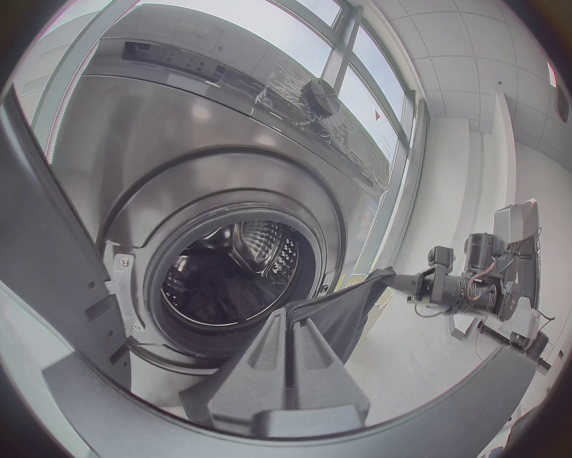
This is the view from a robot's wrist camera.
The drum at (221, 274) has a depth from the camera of 17.3 inches.
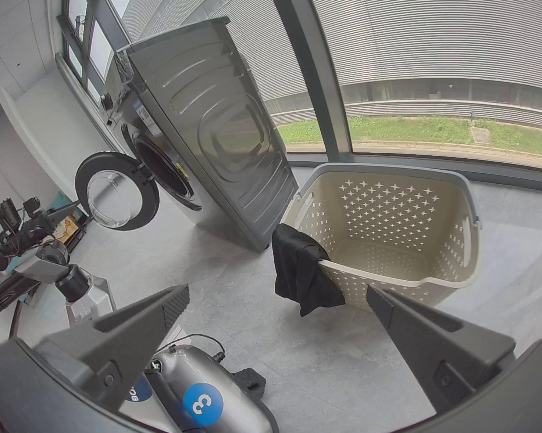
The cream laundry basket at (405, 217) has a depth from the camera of 18.2 inches.
